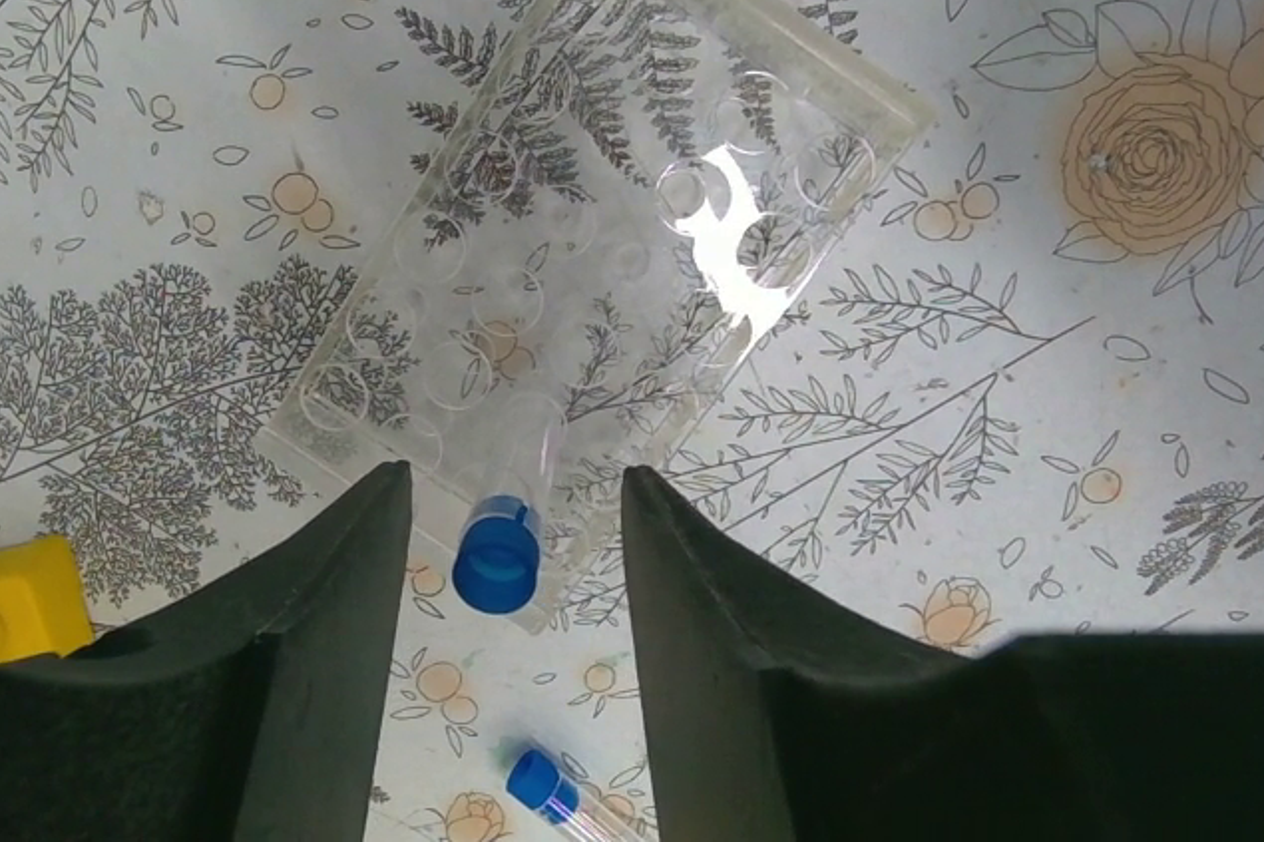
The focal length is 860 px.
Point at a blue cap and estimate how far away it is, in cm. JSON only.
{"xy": [492, 574], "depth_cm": 12.7}
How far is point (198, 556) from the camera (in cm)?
22.8
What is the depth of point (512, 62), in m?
0.195
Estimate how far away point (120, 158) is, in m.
0.207
